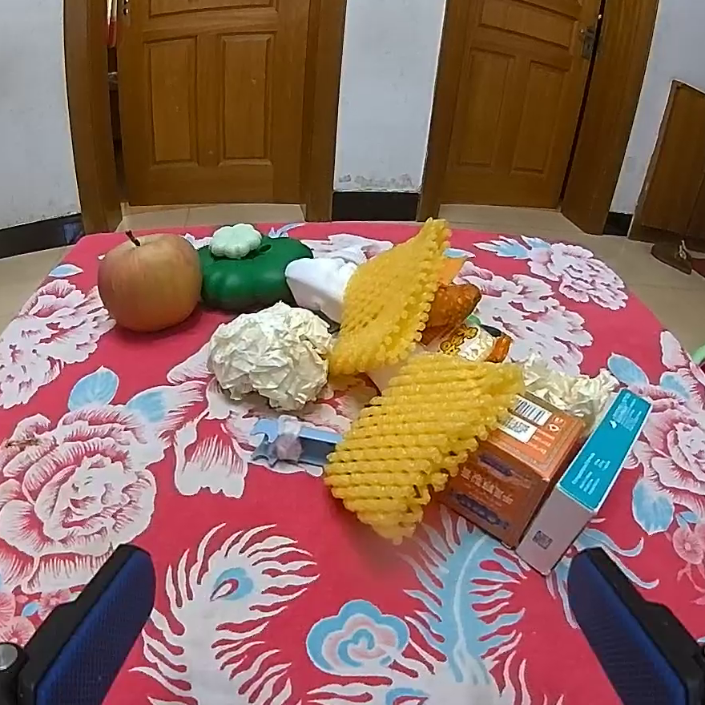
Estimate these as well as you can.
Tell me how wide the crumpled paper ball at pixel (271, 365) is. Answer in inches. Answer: 2.5 in
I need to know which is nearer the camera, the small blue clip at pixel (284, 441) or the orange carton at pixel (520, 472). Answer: the orange carton
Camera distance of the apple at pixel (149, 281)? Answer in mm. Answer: 273 mm
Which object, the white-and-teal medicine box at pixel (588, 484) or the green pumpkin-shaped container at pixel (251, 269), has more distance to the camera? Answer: the green pumpkin-shaped container
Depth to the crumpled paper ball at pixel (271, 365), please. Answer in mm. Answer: 238 mm
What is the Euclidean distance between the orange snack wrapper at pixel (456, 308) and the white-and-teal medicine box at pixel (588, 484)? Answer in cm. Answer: 12.7 cm
